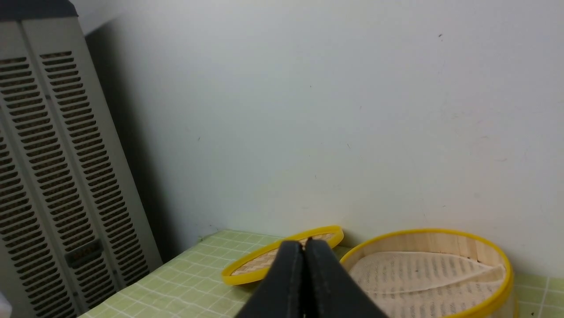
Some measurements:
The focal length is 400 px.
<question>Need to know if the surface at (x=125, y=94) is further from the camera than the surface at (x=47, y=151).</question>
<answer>Yes.</answer>
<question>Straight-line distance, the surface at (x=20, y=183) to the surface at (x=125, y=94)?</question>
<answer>Approximately 0.421 meters.</answer>
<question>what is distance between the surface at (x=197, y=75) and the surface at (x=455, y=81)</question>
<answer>Approximately 0.629 meters.</answer>
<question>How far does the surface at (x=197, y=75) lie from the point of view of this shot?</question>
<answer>Approximately 1.003 meters.</answer>
